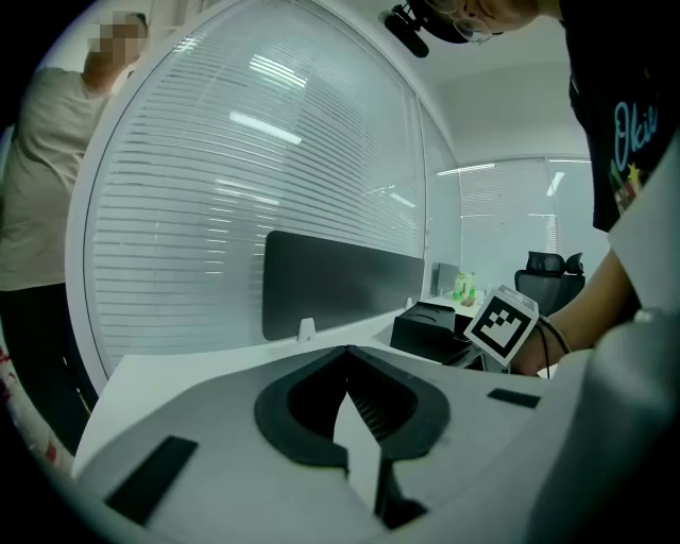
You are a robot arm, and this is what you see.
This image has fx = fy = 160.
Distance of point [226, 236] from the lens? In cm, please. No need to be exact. 28 centimeters.
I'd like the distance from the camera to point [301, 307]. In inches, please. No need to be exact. 14 inches.
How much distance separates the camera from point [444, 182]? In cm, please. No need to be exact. 119 centimeters.
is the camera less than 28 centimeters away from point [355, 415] Yes.
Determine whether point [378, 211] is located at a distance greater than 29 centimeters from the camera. Yes.
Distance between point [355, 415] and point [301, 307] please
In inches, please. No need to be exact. 10 inches.
